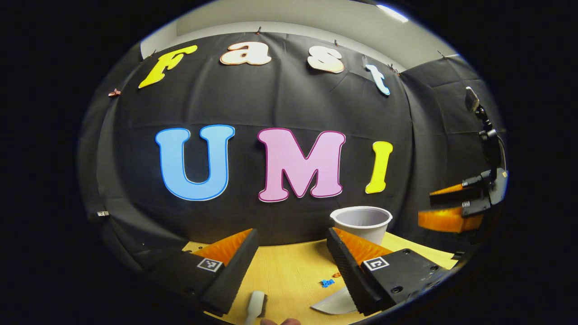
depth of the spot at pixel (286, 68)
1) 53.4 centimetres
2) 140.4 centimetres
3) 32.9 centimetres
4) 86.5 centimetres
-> 3
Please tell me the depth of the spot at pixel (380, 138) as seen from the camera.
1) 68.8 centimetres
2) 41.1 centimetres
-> 2
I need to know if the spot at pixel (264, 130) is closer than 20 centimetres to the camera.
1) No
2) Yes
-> 1
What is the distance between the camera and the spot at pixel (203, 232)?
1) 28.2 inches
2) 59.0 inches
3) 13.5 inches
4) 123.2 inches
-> 3
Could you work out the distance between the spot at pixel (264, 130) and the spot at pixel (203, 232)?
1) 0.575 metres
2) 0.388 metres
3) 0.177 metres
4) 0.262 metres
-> 2
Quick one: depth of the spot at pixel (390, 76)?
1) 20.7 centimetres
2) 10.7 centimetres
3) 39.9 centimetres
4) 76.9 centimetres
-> 3
